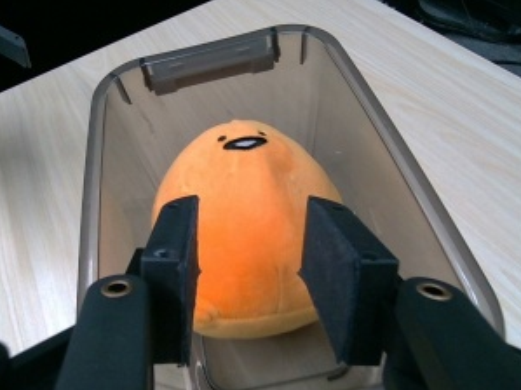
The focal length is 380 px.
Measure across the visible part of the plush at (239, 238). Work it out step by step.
Real size ≈ 13.7 cm
Edges: (218, 339), (263, 124)
Size in pixels = sqrt((263 - 218)^2 + (339 - 124)^2) = 220 px
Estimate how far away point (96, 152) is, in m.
0.216
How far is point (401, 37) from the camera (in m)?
0.437
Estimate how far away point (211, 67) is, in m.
0.272
